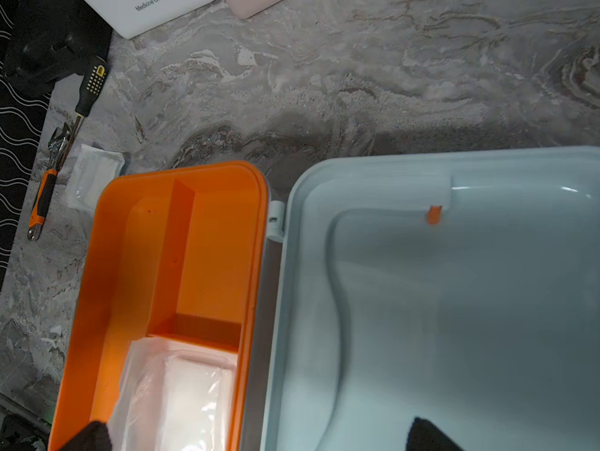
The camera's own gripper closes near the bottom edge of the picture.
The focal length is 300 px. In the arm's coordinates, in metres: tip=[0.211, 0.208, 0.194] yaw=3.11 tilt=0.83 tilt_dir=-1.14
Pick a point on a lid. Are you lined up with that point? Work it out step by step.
Lid: at (473, 301)
Spot straight below the gripper: (334, 401)
Gap right in the picture ≈ 0.074 m
Gap up in the picture ≈ 0.050 m
Picture right, in the arm's axes = (cos(yaw), sin(yaw)) = (cos(3.11), sin(3.11)) = (-1.000, 0.032)
Picture up, in the arm's axes = (-sin(yaw), cos(yaw)) = (-0.032, -1.000)
Move = gap right × picture right + gap up × picture up = 0.074 × (-1.000, 0.032) + 0.050 × (-0.032, -1.000) = (-0.076, -0.048) m
Goal = tip + move = (0.211, 0.208) + (-0.076, -0.048) = (0.135, 0.160) m
Length of the move = √((-0.076)² + (-0.048)²) = 0.090 m
Lined up (within 0.02 m)? 0.090 ≥ 0.02, so no
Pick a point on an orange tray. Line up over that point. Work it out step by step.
Orange tray: at (172, 267)
Spot straight below the gripper: (334, 401)
Gap right in the picture ≈ -0.113 m
Gap up in the picture ≈ 0.082 m
Picture right, in the arm's axes = (cos(yaw), sin(yaw)) = (cos(3.11), sin(3.11)) = (-1.000, 0.032)
Picture up, in the arm's axes = (-sin(yaw), cos(yaw)) = (-0.032, -1.000)
Move = gap right × picture right + gap up × picture up = -0.113 × (-1.000, 0.032) + 0.082 × (-0.032, -1.000) = (0.110, -0.086) m
Goal = tip + move = (0.211, 0.208) + (0.110, -0.086) = (0.321, 0.122) m
Length of the move = √(0.110² + (-0.086)²) = 0.140 m
Lined up to begin with (within 0.02 m)? 0.140 ≥ 0.02, so no
